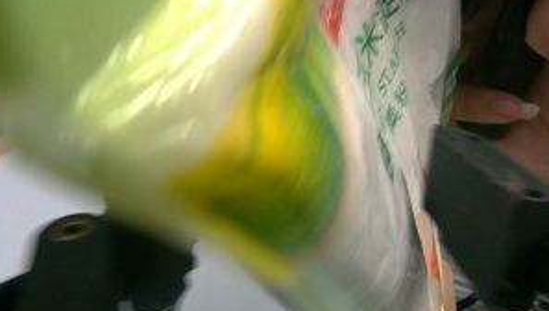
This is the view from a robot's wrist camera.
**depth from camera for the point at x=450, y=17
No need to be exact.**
0.13 meters

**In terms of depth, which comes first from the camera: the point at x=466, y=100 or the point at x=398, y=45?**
the point at x=398, y=45

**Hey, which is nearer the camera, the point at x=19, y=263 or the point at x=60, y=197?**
the point at x=19, y=263

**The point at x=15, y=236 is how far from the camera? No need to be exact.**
0.38 meters

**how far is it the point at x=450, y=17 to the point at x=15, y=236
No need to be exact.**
0.41 meters

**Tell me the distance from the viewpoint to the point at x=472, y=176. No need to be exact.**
0.08 meters

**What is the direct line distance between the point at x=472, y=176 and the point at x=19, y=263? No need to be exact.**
0.39 meters

